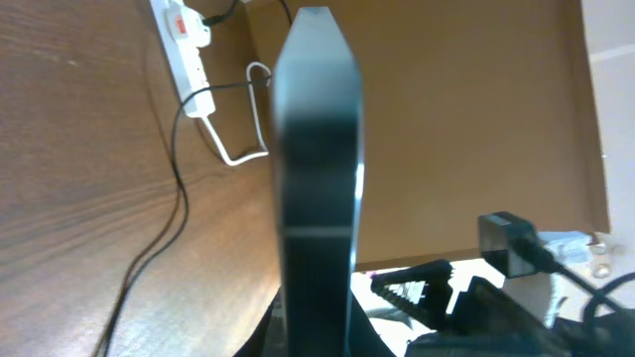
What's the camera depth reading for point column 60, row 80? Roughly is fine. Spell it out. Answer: thirty centimetres
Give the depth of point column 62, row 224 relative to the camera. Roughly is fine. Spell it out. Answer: twenty-seven centimetres
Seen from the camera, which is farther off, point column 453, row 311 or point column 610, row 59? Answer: point column 610, row 59
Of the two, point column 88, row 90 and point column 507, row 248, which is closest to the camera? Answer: point column 507, row 248
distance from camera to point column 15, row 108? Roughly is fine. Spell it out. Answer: twenty-six centimetres
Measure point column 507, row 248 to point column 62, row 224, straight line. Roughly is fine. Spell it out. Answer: thirty-six centimetres
